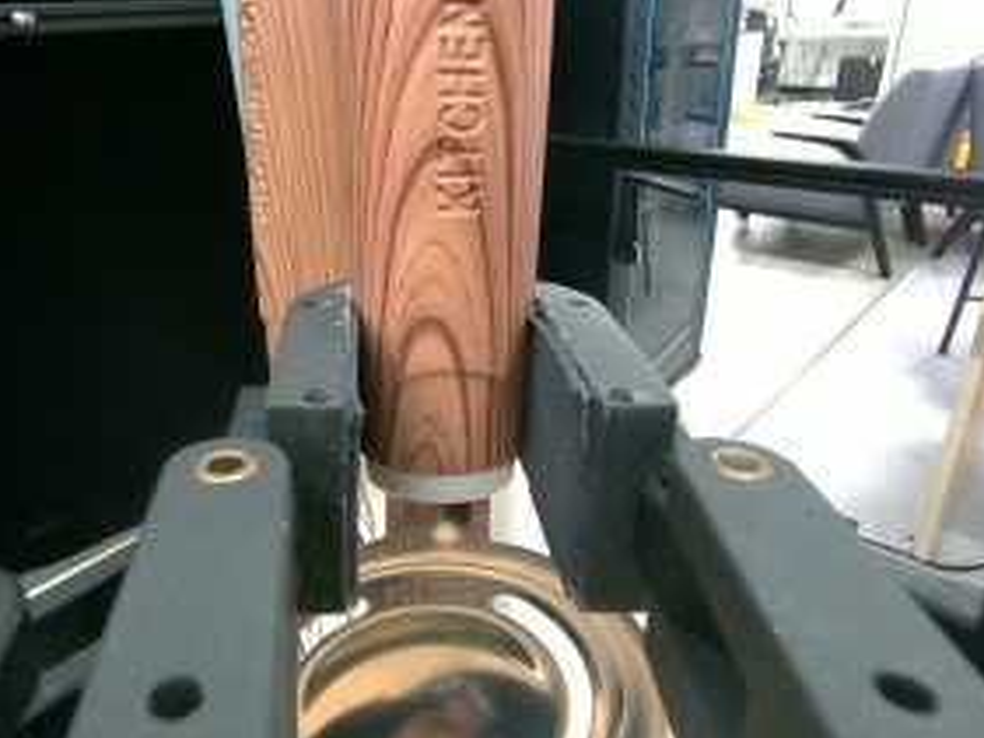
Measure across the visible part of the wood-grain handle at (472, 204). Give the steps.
True size ~ 2.2 cm
Edge pixels: (355, 204), (537, 204)
Apparent size = 537 - 355 = 182 px
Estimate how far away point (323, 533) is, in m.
0.079
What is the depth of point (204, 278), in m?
1.314
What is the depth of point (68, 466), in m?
1.236
